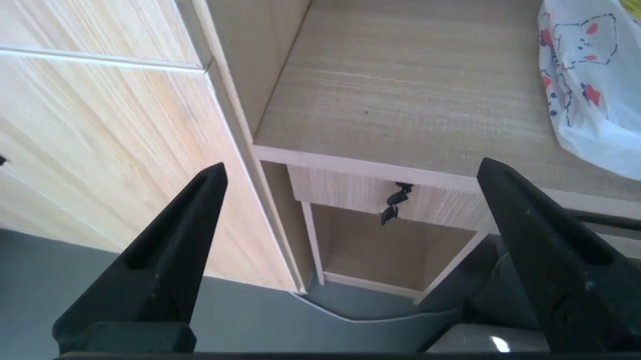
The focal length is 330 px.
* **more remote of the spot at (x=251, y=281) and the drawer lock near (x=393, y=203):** spot at (x=251, y=281)
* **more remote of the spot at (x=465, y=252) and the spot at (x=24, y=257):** spot at (x=24, y=257)
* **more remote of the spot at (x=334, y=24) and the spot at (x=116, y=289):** spot at (x=334, y=24)
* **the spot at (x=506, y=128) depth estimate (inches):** 13.8
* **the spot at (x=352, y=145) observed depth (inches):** 13.6
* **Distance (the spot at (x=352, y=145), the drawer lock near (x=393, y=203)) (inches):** 3.2
